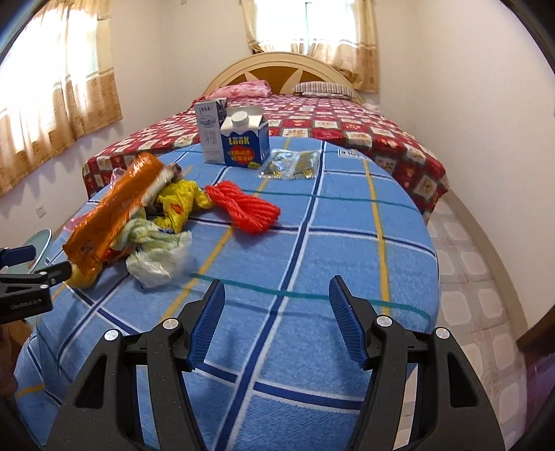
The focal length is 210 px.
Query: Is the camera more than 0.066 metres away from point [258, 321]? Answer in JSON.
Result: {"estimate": true}
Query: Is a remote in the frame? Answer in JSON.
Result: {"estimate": false}
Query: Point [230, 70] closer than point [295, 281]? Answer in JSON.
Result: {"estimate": false}
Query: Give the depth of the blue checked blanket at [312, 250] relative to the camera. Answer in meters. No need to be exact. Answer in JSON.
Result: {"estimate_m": 0.2}
